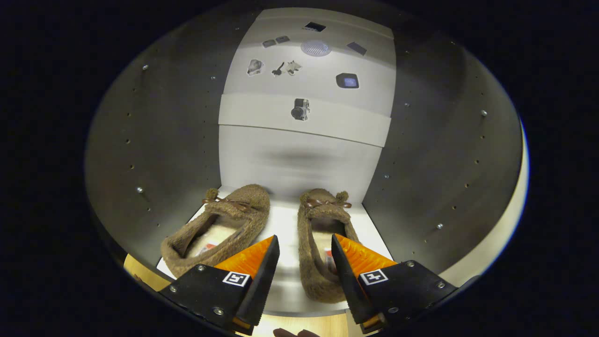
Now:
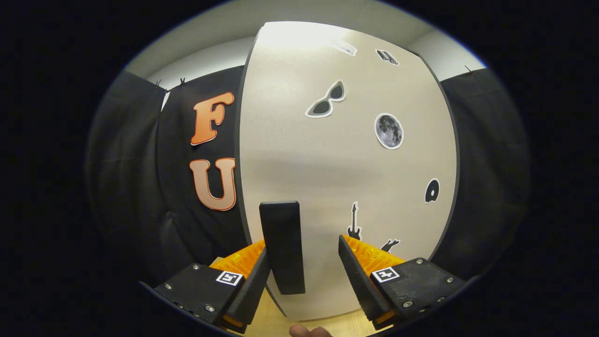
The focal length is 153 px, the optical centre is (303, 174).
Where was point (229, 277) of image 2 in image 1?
on the gripper
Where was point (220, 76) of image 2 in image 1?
out of view
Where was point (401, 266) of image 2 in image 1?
on the gripper
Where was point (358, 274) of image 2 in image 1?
on the gripper
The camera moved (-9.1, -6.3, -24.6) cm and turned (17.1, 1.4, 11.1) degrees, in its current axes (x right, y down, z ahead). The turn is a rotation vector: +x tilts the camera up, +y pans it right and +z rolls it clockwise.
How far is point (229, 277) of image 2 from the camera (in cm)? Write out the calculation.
Same point in image 1: it moves with the camera, so can't triangulate
Depth by eye ≈ 6.3 cm
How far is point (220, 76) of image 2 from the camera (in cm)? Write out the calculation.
Same point in image 1: out of view, so can't triangulate
Depth by eye ≈ 67.4 cm
